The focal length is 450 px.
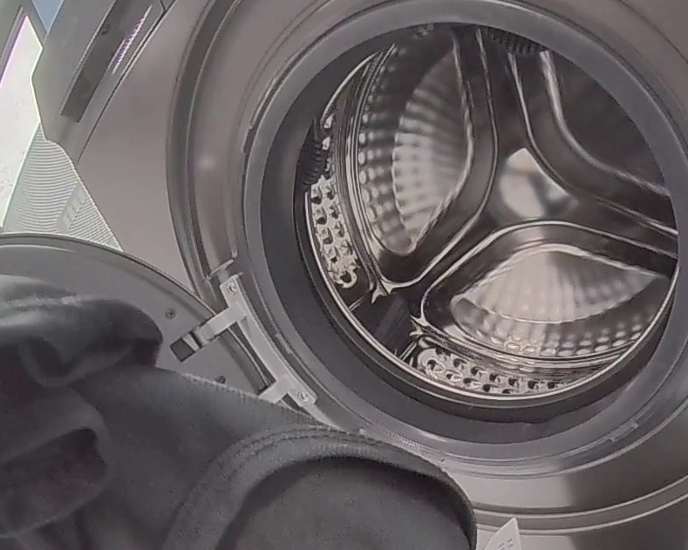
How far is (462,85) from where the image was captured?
1.693 feet

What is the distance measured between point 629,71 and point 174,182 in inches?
12.78

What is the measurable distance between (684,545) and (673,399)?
0.133 meters

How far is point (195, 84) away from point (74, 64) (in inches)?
5.39

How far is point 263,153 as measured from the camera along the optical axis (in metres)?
0.322

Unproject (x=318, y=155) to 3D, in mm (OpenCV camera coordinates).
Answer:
(-21, -95, 374)

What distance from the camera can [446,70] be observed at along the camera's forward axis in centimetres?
53.0

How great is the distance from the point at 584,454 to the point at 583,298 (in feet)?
0.971

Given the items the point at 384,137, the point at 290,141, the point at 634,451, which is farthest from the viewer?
the point at 384,137

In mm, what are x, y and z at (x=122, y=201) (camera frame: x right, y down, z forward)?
(-205, -76, 424)

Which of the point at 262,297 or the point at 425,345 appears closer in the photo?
the point at 262,297

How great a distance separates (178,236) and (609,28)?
344 millimetres

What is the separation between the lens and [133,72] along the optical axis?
35.2 cm

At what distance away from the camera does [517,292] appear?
0.558 metres

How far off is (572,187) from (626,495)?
0.340m

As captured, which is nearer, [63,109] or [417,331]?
[63,109]

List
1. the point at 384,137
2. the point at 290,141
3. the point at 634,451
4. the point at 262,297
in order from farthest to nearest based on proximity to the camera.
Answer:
the point at 384,137 > the point at 262,297 > the point at 290,141 > the point at 634,451

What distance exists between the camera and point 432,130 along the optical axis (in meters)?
0.554

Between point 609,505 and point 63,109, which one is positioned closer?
point 609,505

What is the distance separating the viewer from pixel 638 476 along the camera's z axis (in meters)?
0.247

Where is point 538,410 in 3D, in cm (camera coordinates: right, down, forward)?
(15.8, 10.4, 33.4)

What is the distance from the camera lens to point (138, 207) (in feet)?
1.364

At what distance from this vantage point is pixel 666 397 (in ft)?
0.728
